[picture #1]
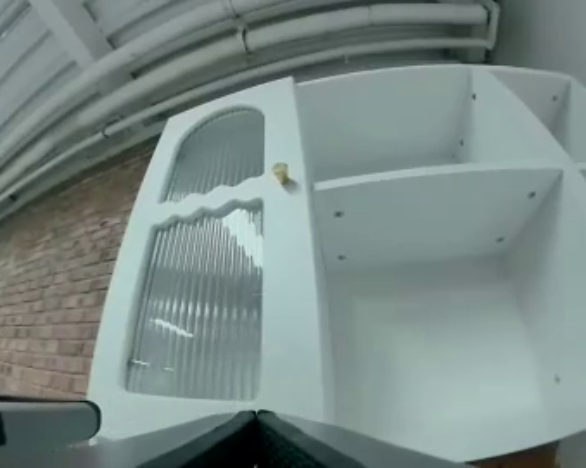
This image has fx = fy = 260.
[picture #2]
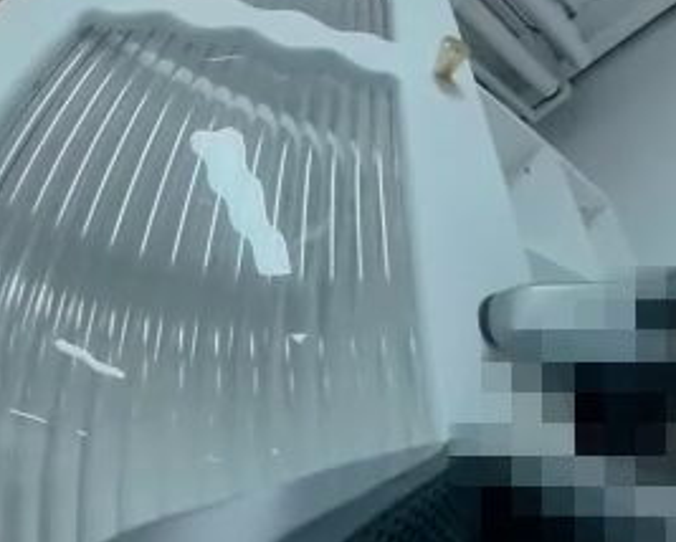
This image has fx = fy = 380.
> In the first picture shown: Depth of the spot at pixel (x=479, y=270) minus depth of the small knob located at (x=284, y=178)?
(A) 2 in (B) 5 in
B
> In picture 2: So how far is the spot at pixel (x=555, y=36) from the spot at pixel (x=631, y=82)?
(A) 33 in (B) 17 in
B
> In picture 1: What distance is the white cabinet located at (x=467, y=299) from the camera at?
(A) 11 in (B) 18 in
B
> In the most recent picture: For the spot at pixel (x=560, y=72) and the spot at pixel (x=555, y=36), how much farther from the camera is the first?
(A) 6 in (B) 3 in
A
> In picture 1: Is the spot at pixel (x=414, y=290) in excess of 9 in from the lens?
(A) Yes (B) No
A
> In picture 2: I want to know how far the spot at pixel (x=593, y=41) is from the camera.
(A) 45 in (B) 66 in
A
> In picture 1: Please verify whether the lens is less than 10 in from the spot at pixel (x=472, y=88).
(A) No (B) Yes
A
